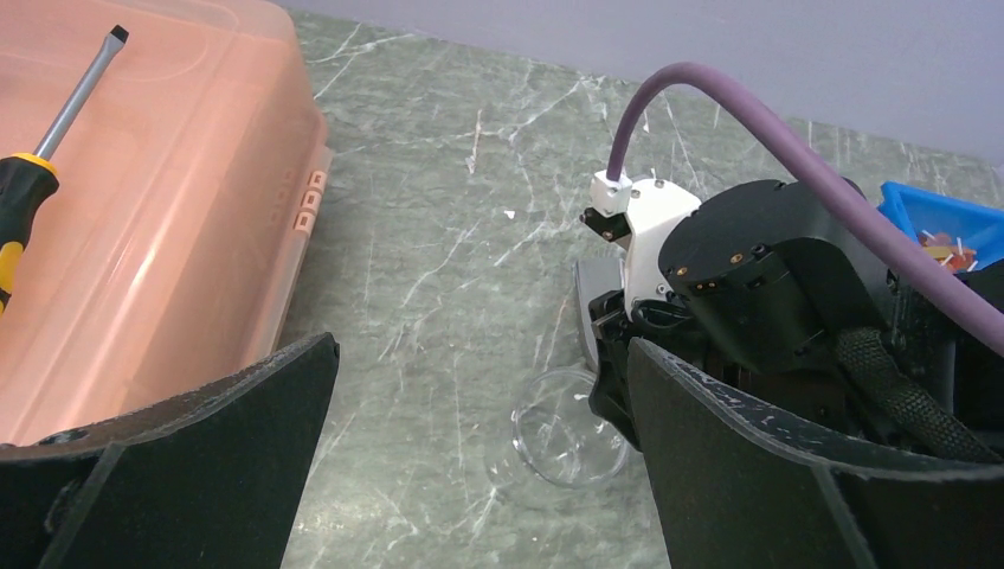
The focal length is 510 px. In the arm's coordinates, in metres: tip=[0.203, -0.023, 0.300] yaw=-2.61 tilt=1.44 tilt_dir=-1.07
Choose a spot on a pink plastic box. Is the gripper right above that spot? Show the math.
Pink plastic box: pixel (155, 236)
Spot straight below the gripper: (405, 502)
Error right in the picture ≈ -0.142 m
Error up in the picture ≈ 0.082 m
Picture right, in the arm's axes = (cos(yaw), sin(yaw)) = (cos(-2.61), sin(-2.61)) = (-0.862, -0.507)
Picture up, in the arm's axes = (-sin(yaw), cos(yaw)) = (0.507, -0.862)
Move = error right × picture right + error up × picture up = -0.142 × (-0.862, -0.507) + 0.082 × (0.507, -0.862) = (0.164, 0.001) m
Goal = tip + move = (0.203, -0.023) + (0.164, 0.001) = (0.367, -0.022) m
Distance to move = √(0.164² + 0.001²) = 0.164 m
Lined up (within 0.02 m)? 0.164 ≥ 0.02, so no
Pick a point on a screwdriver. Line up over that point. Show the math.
Screwdriver: pixel (47, 165)
Spot straight below the gripper: (405, 502)
Error right in the picture ≈ -0.184 m
Error up in the picture ≈ 0.099 m
Picture right, in the arm's axes = (cos(yaw), sin(yaw)) = (cos(-2.61), sin(-2.61)) = (-0.862, -0.507)
Picture up, in the arm's axes = (-sin(yaw), cos(yaw)) = (0.507, -0.862)
Move = error right × picture right + error up × picture up = -0.184 × (-0.862, -0.507) + 0.099 × (0.507, -0.862) = (0.209, 0.008) m
Goal = tip + move = (0.203, -0.023) + (0.209, 0.008) = (0.412, -0.015) m
Distance to move = √(0.209² + 0.008²) = 0.209 m
Lined up already (within 0.02 m)? 0.209 ≥ 0.02, so no
